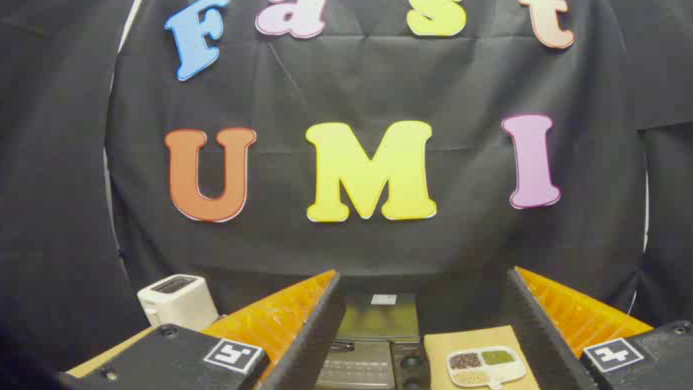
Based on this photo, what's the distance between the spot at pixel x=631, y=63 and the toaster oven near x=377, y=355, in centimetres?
117.1 cm.
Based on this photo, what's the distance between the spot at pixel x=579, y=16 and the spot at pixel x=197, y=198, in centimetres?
143.7 cm.
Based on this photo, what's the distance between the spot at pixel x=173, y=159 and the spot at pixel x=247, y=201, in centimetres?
31.7 cm.
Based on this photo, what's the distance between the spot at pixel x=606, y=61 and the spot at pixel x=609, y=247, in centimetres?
69.9 cm.
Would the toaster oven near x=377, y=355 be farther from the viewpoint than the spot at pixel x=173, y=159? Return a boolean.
False
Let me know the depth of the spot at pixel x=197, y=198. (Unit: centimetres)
92.8 cm.
